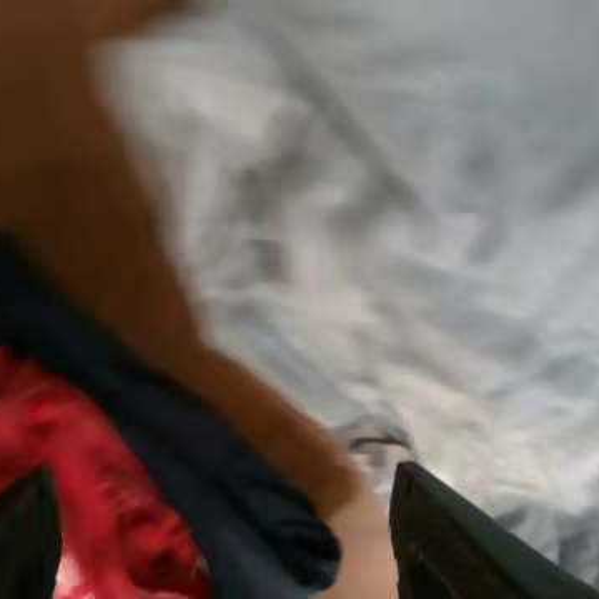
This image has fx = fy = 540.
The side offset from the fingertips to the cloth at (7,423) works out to 109 mm to the left.
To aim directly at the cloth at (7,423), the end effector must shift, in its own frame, down.
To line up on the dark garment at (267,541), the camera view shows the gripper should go down.
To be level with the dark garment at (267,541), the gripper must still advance 121 mm.
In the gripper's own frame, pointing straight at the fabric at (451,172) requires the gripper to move up.
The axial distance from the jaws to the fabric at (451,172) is 97 mm.
